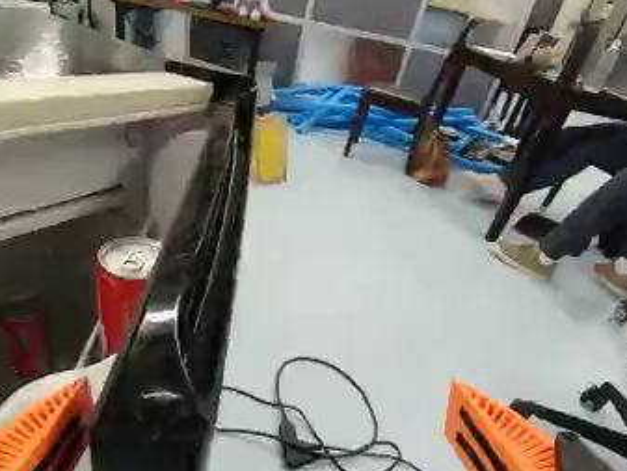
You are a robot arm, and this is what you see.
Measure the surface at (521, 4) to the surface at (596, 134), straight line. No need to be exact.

About 1.8 m.

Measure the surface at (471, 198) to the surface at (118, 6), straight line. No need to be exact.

About 2.6 m.

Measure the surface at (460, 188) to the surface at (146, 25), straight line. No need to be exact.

About 2.5 m.

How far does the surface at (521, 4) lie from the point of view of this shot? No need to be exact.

About 3.9 m.

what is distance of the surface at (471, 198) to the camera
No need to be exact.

About 3.0 m.

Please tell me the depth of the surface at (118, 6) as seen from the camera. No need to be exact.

About 3.0 m.

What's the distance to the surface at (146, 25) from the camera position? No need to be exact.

About 3.3 m.

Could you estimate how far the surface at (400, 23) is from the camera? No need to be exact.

About 3.8 m.

